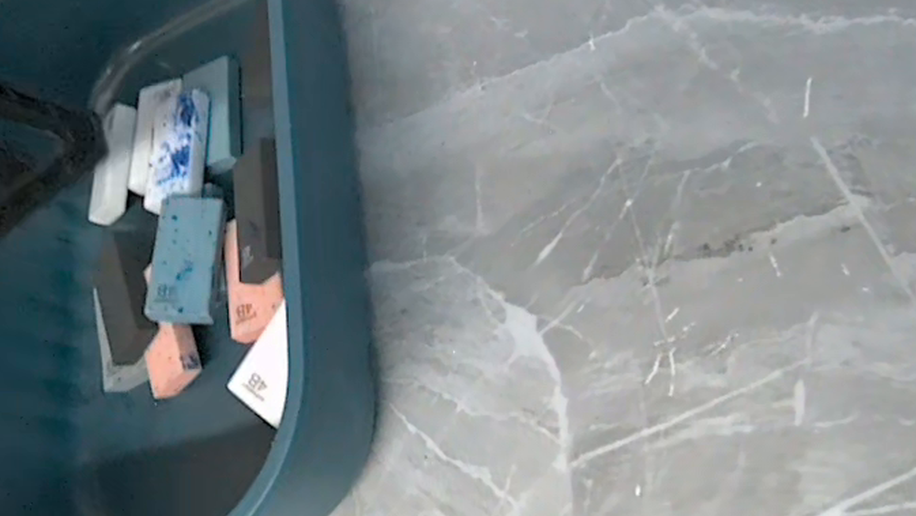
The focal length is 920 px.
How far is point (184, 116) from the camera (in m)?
0.371
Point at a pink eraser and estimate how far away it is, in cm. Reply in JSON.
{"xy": [173, 346], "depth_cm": 34.6}
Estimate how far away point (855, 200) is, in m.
0.255
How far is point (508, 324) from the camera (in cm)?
30.0
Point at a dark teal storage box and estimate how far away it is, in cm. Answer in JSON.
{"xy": [91, 488], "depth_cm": 36.9}
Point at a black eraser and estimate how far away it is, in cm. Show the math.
Pixel: (255, 181)
Endpoints: (253, 147), (261, 284)
Size in pixels = sqrt((261 - 253)**2 + (284 - 147)**2) = 137 px
True size ~ 4.7 cm
Depth = focal length * true size / size in pixels = 920 * 4.7 / 137 = 31.6 cm
